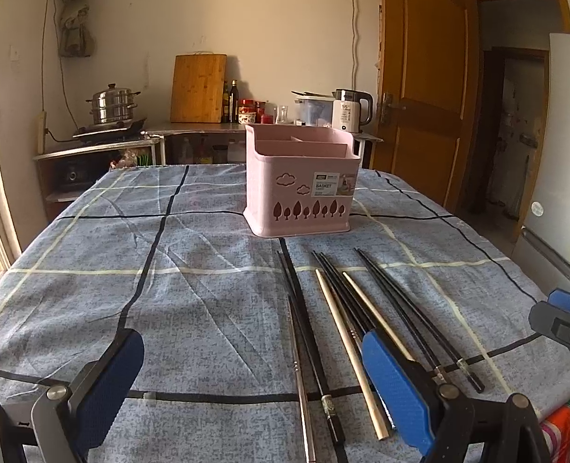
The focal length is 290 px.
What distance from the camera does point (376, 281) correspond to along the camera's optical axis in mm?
314

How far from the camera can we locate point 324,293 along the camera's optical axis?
0.28 m

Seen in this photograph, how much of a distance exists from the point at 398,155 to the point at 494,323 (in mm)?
1526

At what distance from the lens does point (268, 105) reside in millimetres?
1686

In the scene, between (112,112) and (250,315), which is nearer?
(250,315)

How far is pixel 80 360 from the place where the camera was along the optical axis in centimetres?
16.8

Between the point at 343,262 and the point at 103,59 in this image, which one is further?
the point at 103,59

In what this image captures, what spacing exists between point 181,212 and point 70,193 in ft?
4.29

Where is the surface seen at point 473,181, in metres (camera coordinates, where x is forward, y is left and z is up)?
(2.717, -2.136, 0.594)

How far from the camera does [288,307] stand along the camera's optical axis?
26.4cm

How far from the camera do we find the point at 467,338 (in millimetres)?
235

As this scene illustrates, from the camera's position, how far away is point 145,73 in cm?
144.5

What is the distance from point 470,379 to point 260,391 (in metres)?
0.18

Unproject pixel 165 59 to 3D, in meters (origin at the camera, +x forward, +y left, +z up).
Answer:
(1.438, 0.697, 1.080)

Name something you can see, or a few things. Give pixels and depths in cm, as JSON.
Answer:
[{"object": "pink utensil basket", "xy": [302, 185], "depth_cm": 37.5}, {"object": "metal chopstick", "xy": [300, 382], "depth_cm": 18.8}]

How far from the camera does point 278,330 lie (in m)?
0.24

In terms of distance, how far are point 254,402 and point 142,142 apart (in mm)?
1317

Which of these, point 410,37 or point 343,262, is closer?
point 343,262
